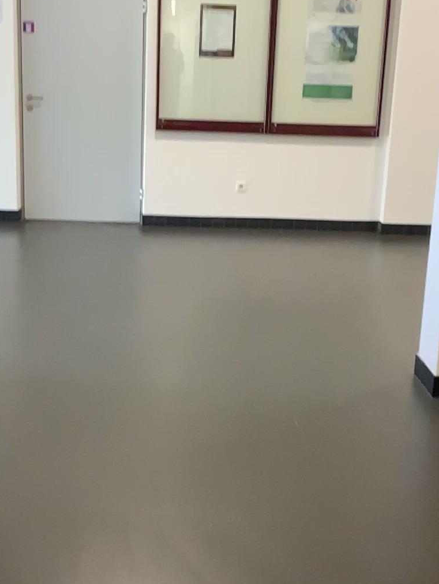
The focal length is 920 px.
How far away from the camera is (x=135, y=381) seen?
13.2 ft

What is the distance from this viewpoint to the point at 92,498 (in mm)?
2980

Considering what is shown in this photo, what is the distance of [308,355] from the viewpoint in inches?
175

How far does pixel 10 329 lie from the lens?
15.3 feet

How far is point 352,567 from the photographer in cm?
265

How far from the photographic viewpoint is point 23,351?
4.37 meters

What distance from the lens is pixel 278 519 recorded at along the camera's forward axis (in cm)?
290

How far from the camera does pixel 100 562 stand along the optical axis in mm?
2611

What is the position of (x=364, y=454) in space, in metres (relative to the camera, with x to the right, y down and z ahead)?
(0.54, 0.60, 3.41)

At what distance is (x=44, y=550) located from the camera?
2.66 m

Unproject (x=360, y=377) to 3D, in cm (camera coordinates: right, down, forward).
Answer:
(64, 39, 419)
